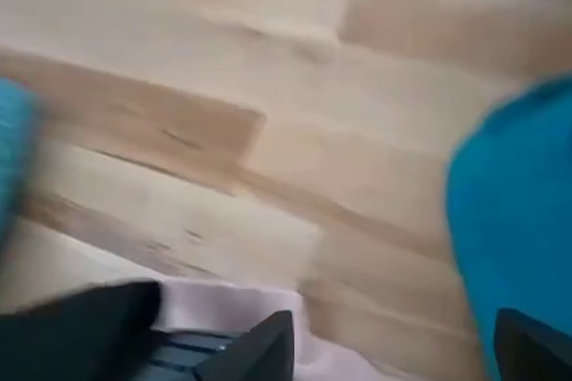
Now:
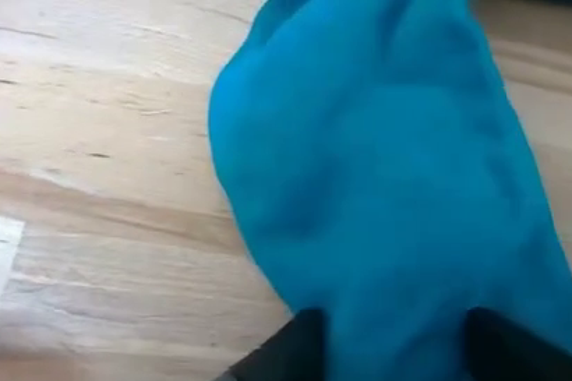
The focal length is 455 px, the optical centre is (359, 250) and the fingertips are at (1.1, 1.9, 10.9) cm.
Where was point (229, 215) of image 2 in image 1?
[447, 241]
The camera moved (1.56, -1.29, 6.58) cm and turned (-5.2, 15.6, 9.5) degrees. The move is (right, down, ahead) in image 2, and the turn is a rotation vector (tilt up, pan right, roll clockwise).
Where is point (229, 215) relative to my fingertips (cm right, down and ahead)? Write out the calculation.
Match in image 1: (447, 241)
Lens distortion: small
Without the rotation = (447, 241) rotated by (5.2, -15.6, -9.5) degrees = (317, 196)
Shift in x = 317 - 229 = 88 px
Pixels from centre = 317 - 359 = -42 px
Depth = (focal length * move right - pixels from centre * move ahead) / shift = (455 * 1.56 - (-42) * 6.58) / 88 = (709.8 - (-276.36)) / 88 = 986.16 / 88 = 11.2 cm
Right of the camera = (x - centre x) * depth / focal length = (229 - 359) * 11.2 / 455 = -3.2 cm
Down from the camera = (y - centre y) * depth / focal length = (215 - 250) * 11.2 / 455 = -0.9 cm
From the fingertips = (right, down, depth) - fingertips = (-3.2, -0.9, 11.2) - (1.1, 1.9, 10.9) = (-4.3, -2.8, 0.3) cm
Between the fingers? no
